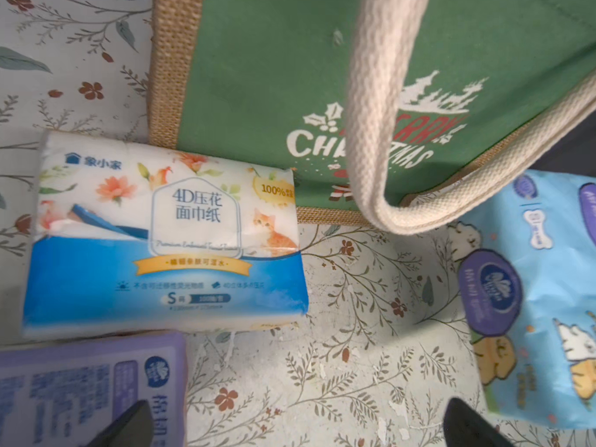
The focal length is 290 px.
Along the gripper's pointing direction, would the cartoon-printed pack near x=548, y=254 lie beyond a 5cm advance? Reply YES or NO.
YES

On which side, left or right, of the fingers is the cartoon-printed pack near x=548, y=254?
right

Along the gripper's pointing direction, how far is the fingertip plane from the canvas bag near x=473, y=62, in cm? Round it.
8cm forward.

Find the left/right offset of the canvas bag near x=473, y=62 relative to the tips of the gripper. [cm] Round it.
7cm right.

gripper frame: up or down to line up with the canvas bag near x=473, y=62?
Up.

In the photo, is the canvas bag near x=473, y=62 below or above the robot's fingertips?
Above.

